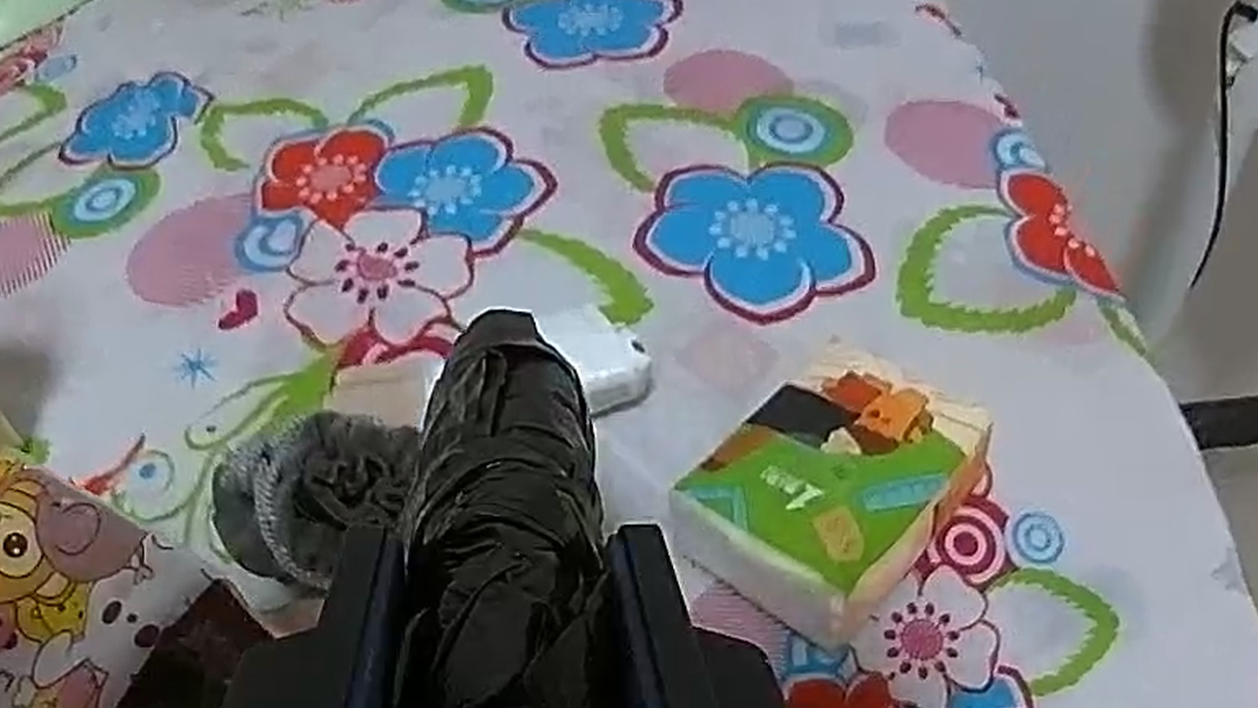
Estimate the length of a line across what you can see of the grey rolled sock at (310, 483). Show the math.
Physical size ~ 4.1 cm
Edges: (284, 586), (329, 409)
Size in pixels = sqrt((329 - 284)**2 + (586 - 409)**2) = 183 px
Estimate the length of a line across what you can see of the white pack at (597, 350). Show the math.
Physical size ~ 3.3 cm
Edges: (572, 310), (633, 407)
Size in pixels = sqrt((633 - 572)**2 + (407 - 310)**2) = 115 px
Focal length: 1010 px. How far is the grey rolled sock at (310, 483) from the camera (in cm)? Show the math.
Distance = focal length * physical size / size in pixels = 1010 * 4.1 / 183 = 22.6 cm
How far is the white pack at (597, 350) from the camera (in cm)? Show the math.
Distance = focal length * physical size / size in pixels = 1010 * 3.3 / 115 = 29.0 cm
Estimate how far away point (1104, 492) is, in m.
0.241
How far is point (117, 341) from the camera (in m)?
0.336
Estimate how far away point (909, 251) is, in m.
0.323
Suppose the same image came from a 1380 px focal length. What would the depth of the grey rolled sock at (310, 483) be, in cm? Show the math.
Distance = focal length * physical size / size in pixels = 1380 * 4.1 / 183 = 30.9 cm
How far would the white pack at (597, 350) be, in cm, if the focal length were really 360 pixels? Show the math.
Distance = focal length * physical size / size in pixels = 360 * 3.3 / 115 = 10.3 cm
